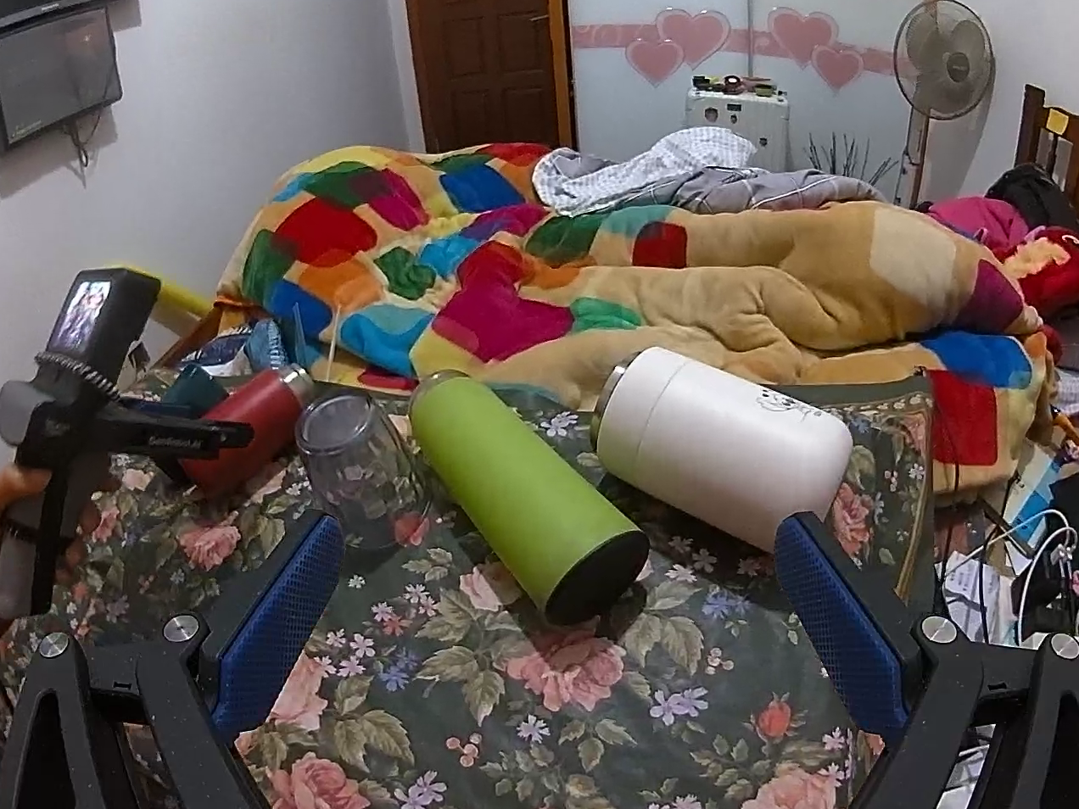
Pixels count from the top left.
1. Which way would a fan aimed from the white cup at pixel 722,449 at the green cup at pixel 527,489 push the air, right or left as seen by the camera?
left
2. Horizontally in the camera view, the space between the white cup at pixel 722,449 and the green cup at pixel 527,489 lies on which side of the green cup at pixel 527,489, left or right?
right
